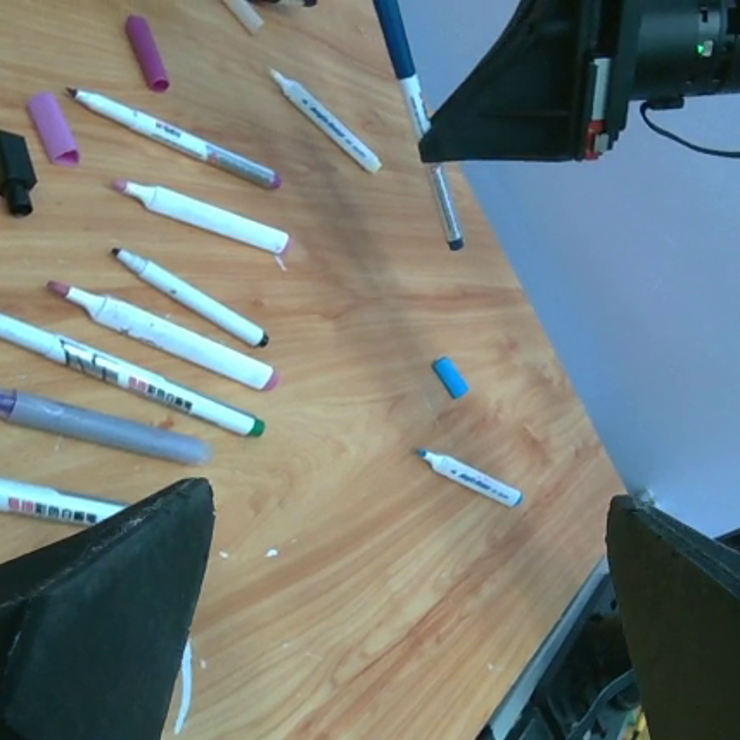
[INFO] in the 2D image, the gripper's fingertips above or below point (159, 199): Below.
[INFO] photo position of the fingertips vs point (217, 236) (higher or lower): Lower.
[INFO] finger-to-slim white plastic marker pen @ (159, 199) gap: 9.9in.
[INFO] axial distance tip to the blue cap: 10.4in.
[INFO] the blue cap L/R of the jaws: Right.
